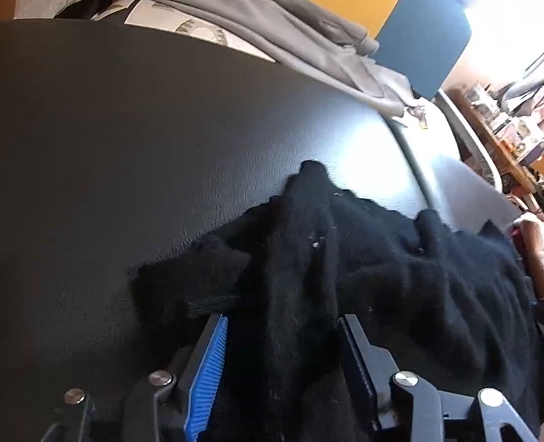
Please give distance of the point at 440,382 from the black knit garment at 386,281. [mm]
The distance is about 79 millimeters.
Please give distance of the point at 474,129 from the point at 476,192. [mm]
The distance is about 1044 millimeters.
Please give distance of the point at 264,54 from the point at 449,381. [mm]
The distance is about 597 millimeters.
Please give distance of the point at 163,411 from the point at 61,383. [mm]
The distance is about 68 millimeters.
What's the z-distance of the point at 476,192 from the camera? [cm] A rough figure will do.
I'd estimate 45 centimeters.
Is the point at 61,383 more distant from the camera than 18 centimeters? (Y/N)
N
